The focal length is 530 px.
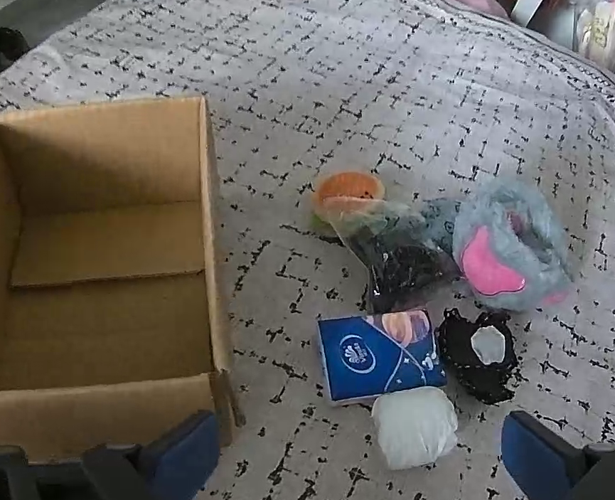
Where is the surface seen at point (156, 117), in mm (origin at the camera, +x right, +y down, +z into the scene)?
(-99, -87, 329)

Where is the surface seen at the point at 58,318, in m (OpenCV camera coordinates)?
(-0.163, 0.042, 0.315)

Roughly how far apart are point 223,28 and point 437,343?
0.44 meters

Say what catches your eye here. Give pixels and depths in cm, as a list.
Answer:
- orange plush (348, 195): 37.8 cm
- open cardboard box (84, 273): 33.7 cm
- blue tissue pack (379, 356): 29.9 cm
- patterned bedspread (368, 67): 56.2 cm

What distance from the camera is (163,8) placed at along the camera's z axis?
0.58 m

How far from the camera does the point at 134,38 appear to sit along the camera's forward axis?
0.54 m

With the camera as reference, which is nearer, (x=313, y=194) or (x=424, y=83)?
(x=313, y=194)

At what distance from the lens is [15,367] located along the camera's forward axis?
0.29m

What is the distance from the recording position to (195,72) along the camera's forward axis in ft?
1.67

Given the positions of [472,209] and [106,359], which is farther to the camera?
[472,209]

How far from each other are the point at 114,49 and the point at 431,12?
0.44 m

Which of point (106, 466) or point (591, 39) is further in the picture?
point (591, 39)

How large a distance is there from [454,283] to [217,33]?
39.5 cm

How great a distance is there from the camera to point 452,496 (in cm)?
26.9

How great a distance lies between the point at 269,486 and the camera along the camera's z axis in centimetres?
26.7

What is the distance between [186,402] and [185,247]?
6.49 inches

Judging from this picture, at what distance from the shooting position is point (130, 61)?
0.51 metres

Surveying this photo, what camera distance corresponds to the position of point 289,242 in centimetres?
38.1
